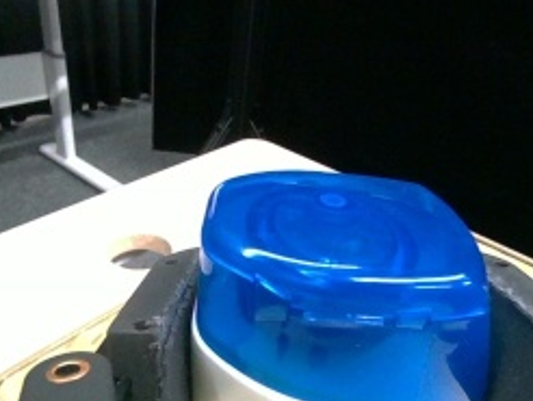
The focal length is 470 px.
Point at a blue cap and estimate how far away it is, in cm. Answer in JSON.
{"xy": [343, 306], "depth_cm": 7.0}
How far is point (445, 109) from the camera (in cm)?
109.9
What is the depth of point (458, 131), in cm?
109.8
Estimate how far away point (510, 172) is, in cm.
106.1
